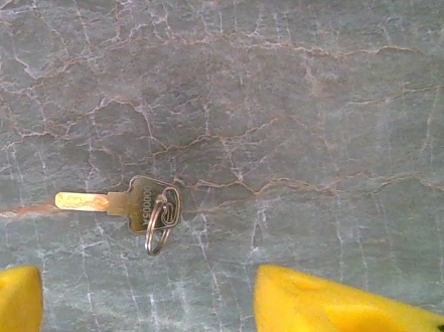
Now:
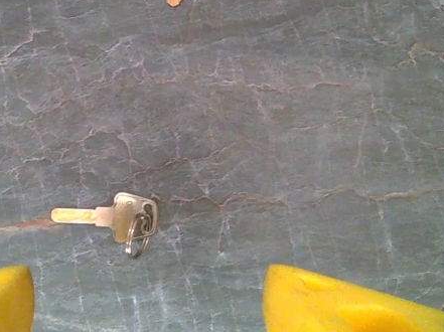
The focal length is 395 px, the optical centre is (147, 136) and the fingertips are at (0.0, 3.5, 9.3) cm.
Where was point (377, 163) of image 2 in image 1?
out of view
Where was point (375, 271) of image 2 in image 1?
[436, 273]
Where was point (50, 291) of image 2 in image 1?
[54, 286]
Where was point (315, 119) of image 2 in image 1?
[376, 92]
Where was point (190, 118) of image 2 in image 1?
[223, 87]
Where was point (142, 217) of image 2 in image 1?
[164, 207]
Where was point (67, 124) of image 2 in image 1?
[74, 92]
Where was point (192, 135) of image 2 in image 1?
[225, 108]
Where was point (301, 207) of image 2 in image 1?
[352, 197]
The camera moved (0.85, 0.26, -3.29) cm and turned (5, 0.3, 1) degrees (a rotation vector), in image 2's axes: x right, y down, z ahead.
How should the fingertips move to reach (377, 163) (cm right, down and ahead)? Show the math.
Match in image 1: out of view, so can't triangulate
Estimated depth ≈ 18.6 cm
Right of the camera ≈ 11.0 cm
Down from the camera ≈ 1.3 cm
From the fingertips = (right, down, depth) − fingertips = (11.0, 1.3, 18.6) − (0.0, 3.5, 9.3) = (11.0, -2.2, 9.3) cm
Is that point where the fingertips would close? no
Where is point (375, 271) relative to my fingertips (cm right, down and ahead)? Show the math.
Match in image 1: (436, 273)
Lens distortion: small
Without the rotation = (436, 273) rotated by (-5, -0.3, -1) degrees = (445, 307)
Disparity in x = 445 − 375 = 70 px
Pixels from centre = 445 − 147 = 298 px
Depth = (focal length × move right − pixels from centre × move ahead) / disparity = (395 × 0.85 − 298 × (-3.29)) / 70 = (335.75 − (-980.42)) / 70 = 1316.17 / 70 = 18.8 cm
Right of the camera ≈ 11.0 cm
Down from the camera ≈ 6.5 cm
From the fingertips = (right, down, depth) − fingertips = (11.0, 6.5, 18.8) − (0.0, 3.5, 9.3) = (11.0, 3.0, 9.5) cm
Is that point where the fingertips would close? no
